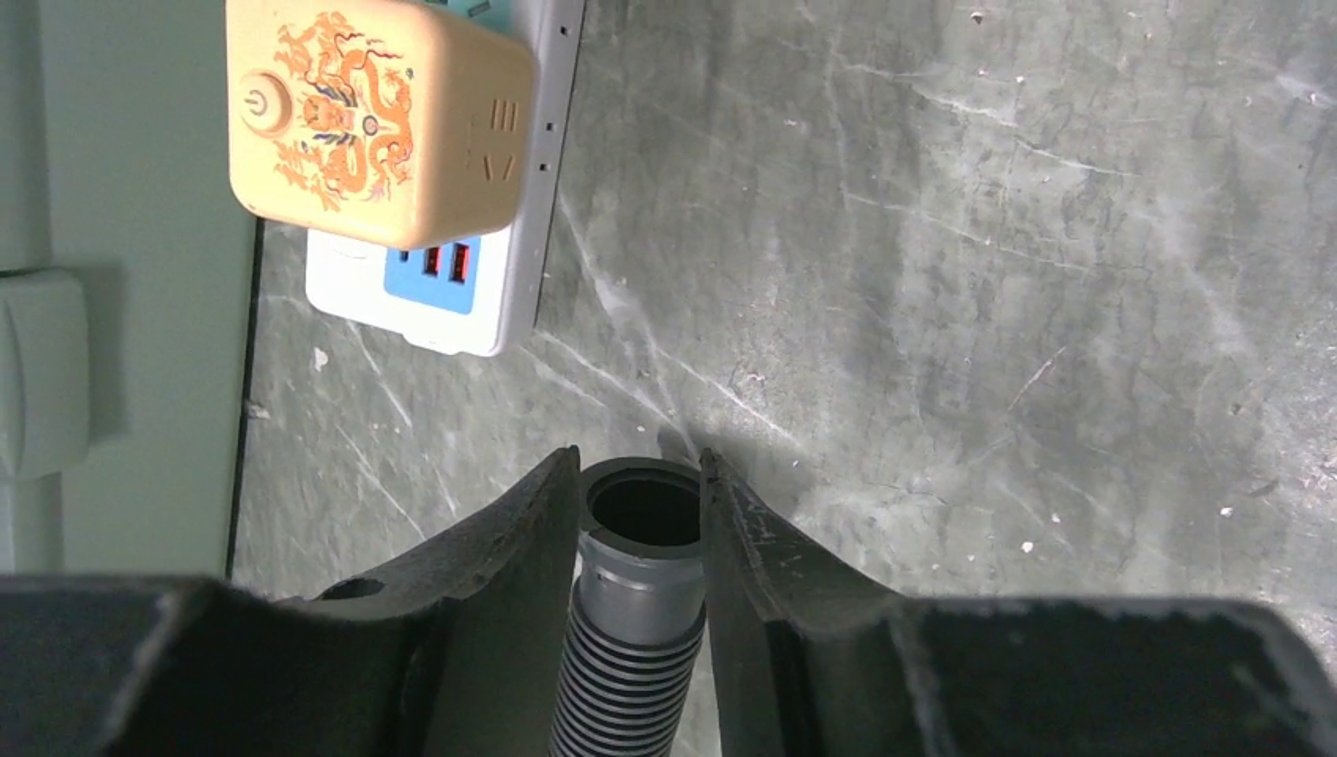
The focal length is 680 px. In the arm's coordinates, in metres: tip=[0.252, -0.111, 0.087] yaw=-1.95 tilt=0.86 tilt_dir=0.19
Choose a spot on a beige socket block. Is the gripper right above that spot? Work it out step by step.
Beige socket block: at (377, 90)
Going straight down, the gripper lands at: (778, 398)
Error right in the picture ≈ -0.065 m
Error up in the picture ≈ 0.082 m
Picture right, in the arm's axes = (cos(yaw), sin(yaw)) = (cos(-1.95), sin(-1.95)) = (-0.370, -0.929)
Picture up, in the arm's axes = (-sin(yaw), cos(yaw)) = (0.929, -0.370)
Move = error right · picture right + error up · picture up = -0.065 · (-0.370, -0.929) + 0.082 · (0.929, -0.370) = (0.100, 0.030) m
New position = tip + move = (0.252, -0.111) + (0.100, 0.030) = (0.352, -0.081) m
Distance to move = √(0.100² + 0.030²) = 0.104 m
Lined up (within 0.02 m)? 0.104 ≥ 0.02, so no
